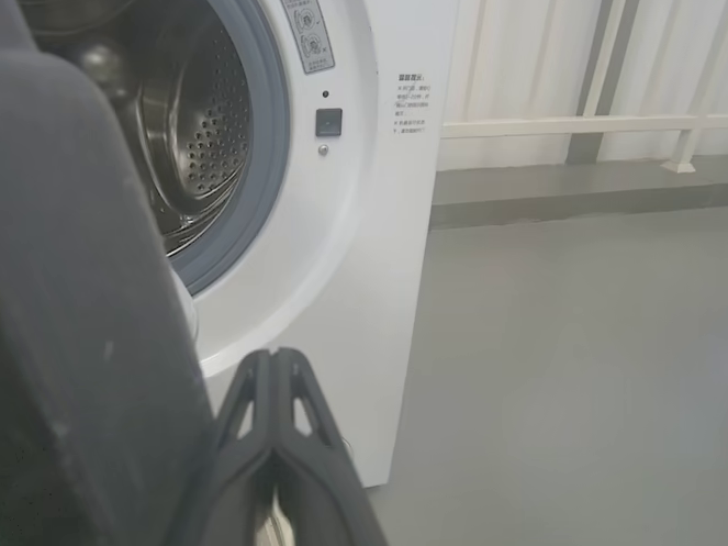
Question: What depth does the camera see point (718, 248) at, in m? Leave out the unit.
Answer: 1.38

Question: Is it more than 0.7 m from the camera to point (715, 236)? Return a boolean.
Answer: true

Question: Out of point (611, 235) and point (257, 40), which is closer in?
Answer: point (257, 40)

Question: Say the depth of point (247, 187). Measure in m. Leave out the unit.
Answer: 0.45

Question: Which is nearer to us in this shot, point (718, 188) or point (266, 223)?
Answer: point (266, 223)

